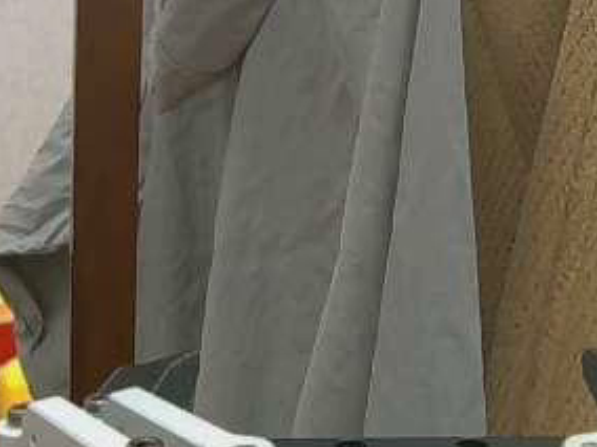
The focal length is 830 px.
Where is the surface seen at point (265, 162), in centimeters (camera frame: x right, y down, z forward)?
(-1.7, -3.3, 44.0)

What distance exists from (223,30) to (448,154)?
0.628ft

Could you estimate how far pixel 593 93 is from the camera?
351 millimetres

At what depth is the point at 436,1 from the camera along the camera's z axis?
12.66 inches

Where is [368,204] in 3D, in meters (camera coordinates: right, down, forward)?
(0.029, -0.008, 0.333)

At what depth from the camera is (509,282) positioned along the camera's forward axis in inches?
14.96

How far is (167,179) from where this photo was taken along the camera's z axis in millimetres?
544

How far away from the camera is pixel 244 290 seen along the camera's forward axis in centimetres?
44.6

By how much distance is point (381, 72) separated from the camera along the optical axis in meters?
0.328

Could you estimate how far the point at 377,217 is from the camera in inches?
13.13

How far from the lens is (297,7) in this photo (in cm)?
42.1

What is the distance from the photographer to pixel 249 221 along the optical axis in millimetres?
447

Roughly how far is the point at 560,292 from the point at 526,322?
0.022 meters

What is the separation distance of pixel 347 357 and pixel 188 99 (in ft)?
0.775

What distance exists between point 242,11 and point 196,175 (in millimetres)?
123

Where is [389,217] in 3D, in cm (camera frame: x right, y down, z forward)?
(3.7, -0.3, 33.3)
